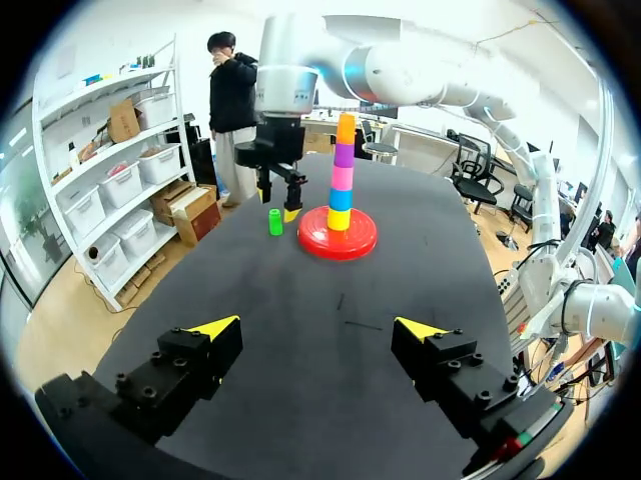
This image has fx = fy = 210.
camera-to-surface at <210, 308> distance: 30.3 cm
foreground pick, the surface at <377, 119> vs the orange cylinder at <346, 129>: The orange cylinder at <346, 129>
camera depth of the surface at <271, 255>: 41.7 cm
